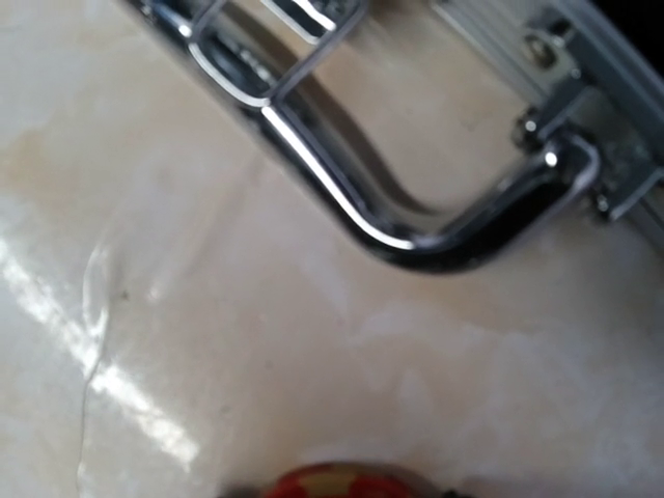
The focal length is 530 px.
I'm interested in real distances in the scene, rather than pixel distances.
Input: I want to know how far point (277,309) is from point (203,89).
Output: 43 millimetres
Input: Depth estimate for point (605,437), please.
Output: 95 millimetres
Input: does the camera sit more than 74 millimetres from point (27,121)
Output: Yes
